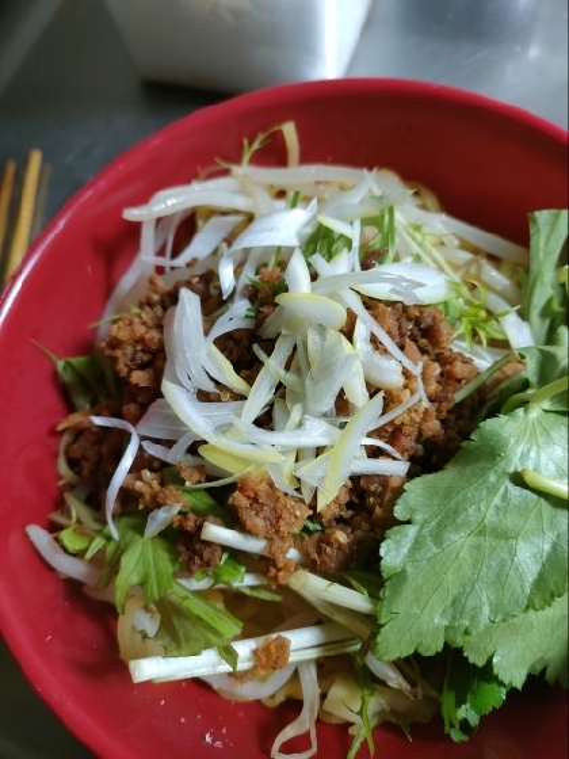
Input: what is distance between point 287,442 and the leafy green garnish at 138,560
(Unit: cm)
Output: Around 5.9 centimeters, point to point.
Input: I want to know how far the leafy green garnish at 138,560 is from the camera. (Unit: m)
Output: About 0.314 meters from the camera.
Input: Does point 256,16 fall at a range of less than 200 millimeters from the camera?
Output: no
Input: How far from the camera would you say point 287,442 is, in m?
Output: Estimated at 0.303 meters.
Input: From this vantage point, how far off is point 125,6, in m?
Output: Roughly 0.395 meters.
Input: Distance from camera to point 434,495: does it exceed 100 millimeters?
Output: yes
